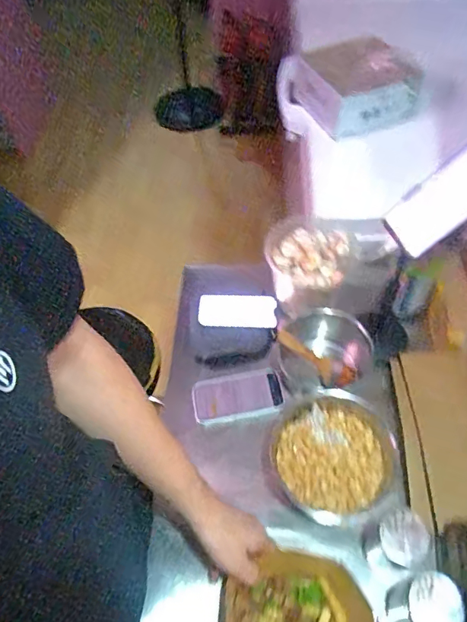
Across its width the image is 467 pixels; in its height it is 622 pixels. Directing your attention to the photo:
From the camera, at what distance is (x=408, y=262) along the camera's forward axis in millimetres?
854

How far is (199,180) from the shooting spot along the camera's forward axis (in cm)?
114.4

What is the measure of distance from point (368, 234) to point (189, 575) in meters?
0.639

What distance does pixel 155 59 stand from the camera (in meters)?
1.013

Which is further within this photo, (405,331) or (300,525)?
(405,331)

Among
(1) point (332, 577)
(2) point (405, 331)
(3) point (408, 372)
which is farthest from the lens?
(2) point (405, 331)

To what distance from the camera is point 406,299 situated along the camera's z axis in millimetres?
876

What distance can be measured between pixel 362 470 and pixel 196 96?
2.708 feet

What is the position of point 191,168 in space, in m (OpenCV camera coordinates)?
(-0.102, -0.346, 1.148)

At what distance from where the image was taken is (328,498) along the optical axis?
66.7cm

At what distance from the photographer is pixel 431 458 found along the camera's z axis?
740 millimetres

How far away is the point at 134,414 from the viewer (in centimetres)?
51.8

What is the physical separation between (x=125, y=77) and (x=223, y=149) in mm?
257

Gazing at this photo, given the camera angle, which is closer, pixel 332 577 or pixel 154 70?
pixel 332 577

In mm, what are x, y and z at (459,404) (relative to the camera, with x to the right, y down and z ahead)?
(361, 149, 754)

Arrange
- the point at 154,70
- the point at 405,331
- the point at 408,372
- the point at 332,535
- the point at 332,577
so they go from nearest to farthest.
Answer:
1. the point at 332,577
2. the point at 332,535
3. the point at 408,372
4. the point at 405,331
5. the point at 154,70

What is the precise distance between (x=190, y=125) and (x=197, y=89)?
103mm

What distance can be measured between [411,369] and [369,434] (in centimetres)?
16.5

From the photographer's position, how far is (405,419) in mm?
779

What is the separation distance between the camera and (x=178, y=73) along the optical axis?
40.06 inches

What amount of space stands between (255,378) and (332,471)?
0.215 m

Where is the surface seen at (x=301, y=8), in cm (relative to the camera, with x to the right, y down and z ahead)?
(27.5, -122.3, 191.3)
